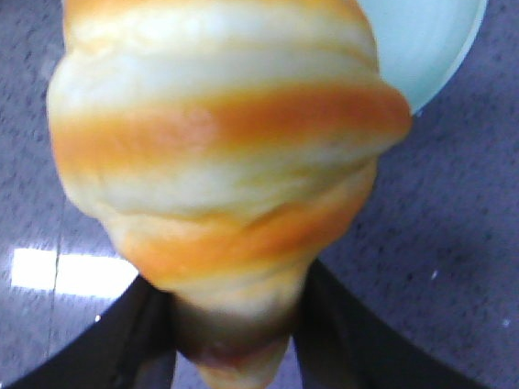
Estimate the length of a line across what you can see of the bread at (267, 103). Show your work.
Real size ≈ 6.5 cm
Edge pixels: (103, 224), (370, 28)
Size in the image = √((370 − 103)² + (224 − 28)²) = 331 px
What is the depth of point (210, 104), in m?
0.07
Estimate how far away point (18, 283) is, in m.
0.23
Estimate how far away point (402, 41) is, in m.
0.23
